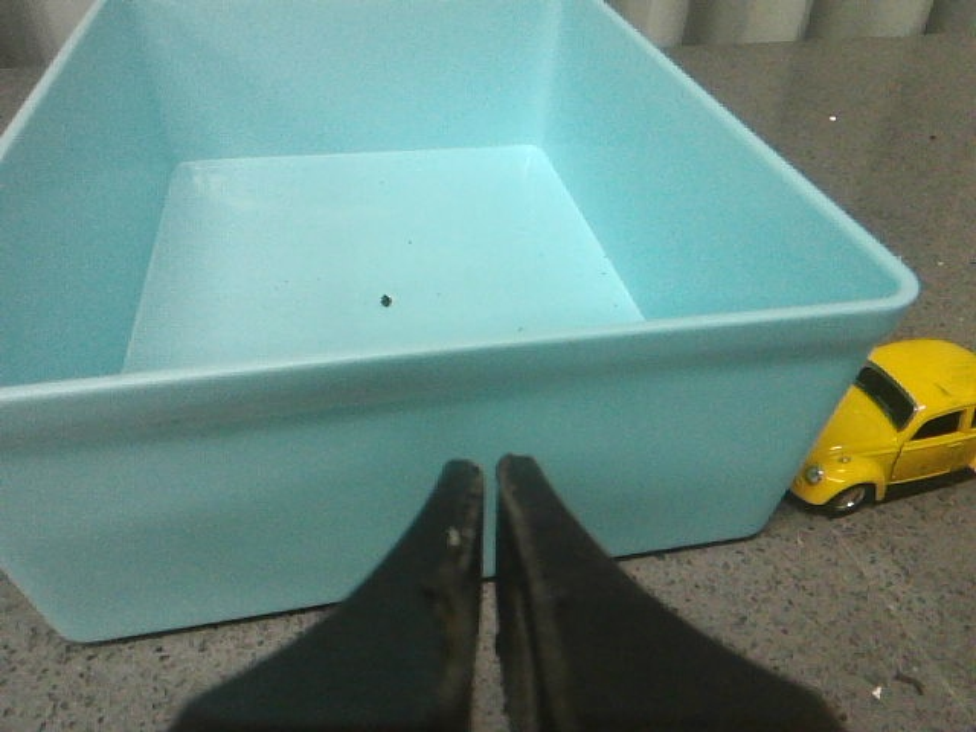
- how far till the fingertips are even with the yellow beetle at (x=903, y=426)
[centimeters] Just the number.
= 12.6
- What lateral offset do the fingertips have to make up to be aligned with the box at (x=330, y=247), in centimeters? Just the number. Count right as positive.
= -7.3
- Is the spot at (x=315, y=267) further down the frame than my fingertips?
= no
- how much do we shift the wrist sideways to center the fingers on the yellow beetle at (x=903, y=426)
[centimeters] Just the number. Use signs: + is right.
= 13.9
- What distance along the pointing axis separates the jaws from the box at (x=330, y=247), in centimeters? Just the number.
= 25.9
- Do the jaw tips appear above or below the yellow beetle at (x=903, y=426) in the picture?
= below
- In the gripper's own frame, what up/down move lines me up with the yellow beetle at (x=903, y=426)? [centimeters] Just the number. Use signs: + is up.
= -4.4
